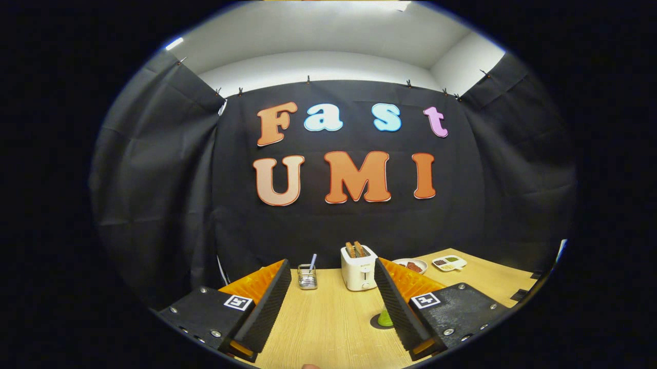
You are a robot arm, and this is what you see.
[request] Could you work out the distance between the divided white dish at <449, 263> and the spot at <198, 261>?
[reply] Around 1279mm.
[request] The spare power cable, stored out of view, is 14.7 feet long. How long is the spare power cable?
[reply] 14.7 feet
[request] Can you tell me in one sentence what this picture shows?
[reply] A fisheye view past two gripper fingers shows a wooden table with a toaster and a few small items, in front of a black backdrop with colourful letters on it.
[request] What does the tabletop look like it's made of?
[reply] Light-coloured wood
[request] Tell me the distance from the viewpoint to the small metal holder at <307, 277>.
[reply] Around 563mm.
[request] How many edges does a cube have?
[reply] 12 edges
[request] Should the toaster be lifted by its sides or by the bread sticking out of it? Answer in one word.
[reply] Sides
